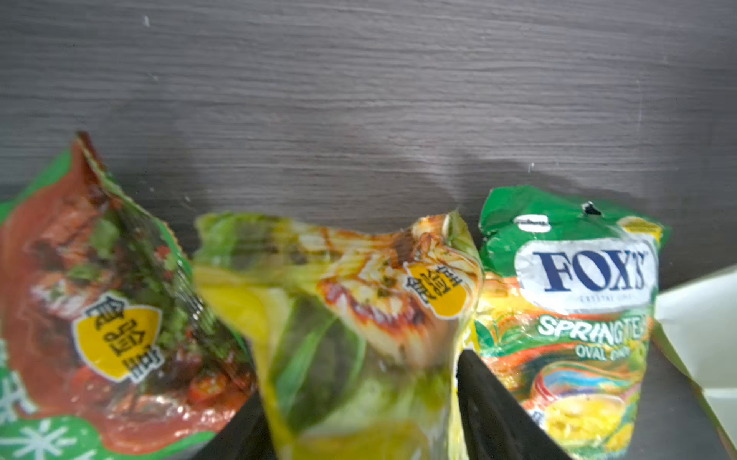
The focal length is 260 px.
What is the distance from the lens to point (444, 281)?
0.090 m

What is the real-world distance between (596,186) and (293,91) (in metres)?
0.186

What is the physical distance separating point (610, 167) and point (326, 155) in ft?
0.576

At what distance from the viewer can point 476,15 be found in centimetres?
13.6

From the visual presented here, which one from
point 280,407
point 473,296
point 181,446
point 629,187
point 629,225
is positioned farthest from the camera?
point 629,187

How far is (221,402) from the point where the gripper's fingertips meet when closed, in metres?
0.076

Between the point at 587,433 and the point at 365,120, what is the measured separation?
0.651 feet

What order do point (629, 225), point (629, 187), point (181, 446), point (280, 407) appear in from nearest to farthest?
point (280, 407) → point (181, 446) → point (629, 225) → point (629, 187)

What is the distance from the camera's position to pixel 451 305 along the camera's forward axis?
0.083 meters

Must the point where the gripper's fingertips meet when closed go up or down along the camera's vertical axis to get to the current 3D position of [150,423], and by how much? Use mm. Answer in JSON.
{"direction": "down", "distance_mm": 25}

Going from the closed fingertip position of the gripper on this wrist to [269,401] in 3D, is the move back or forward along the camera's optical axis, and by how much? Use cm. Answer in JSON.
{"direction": "back", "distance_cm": 3.3}

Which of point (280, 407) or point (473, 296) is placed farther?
point (473, 296)

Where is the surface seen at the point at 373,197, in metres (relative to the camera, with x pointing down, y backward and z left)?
(-0.011, -0.137, 0.002)

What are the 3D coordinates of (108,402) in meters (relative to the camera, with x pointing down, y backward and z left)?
(0.064, -0.095, 0.100)

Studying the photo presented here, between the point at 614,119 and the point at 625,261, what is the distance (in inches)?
3.30

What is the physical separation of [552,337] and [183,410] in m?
0.171

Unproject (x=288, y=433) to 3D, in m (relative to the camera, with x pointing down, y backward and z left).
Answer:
(0.047, -0.060, 0.021)

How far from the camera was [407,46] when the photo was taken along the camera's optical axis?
5.18 inches

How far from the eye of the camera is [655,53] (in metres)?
0.159

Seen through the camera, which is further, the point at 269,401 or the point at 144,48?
the point at 144,48

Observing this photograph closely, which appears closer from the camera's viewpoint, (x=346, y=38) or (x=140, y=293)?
(x=140, y=293)

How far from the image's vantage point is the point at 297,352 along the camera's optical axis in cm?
6.2

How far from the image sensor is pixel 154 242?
99mm

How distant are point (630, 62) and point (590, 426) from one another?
20.0cm

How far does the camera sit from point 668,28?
0.159 m

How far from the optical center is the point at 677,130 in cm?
16.8

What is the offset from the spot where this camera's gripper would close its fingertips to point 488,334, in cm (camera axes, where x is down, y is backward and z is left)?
(0.5, -3.8, -5.8)
